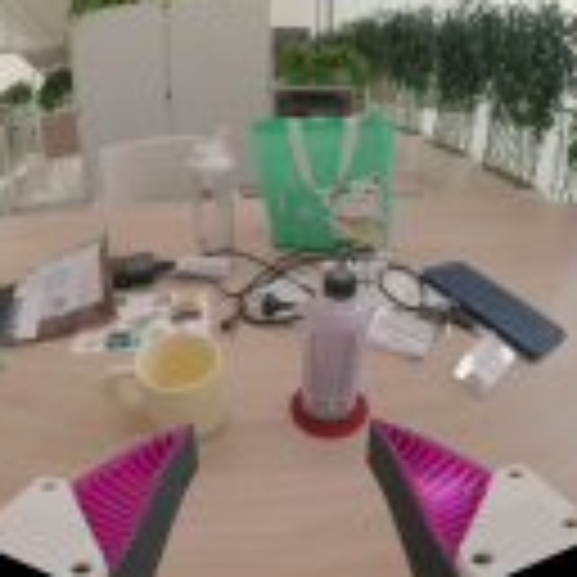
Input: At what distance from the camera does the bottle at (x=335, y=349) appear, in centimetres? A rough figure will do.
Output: ~38 centimetres
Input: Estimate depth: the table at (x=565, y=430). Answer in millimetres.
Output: ~382 millimetres
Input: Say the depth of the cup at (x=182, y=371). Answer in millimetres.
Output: ~441 millimetres
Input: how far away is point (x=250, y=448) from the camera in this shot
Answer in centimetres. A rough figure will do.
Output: ~40 centimetres
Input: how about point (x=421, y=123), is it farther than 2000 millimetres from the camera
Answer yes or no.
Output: Yes
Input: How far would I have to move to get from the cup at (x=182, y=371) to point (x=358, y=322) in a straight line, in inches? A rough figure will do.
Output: ~8 inches
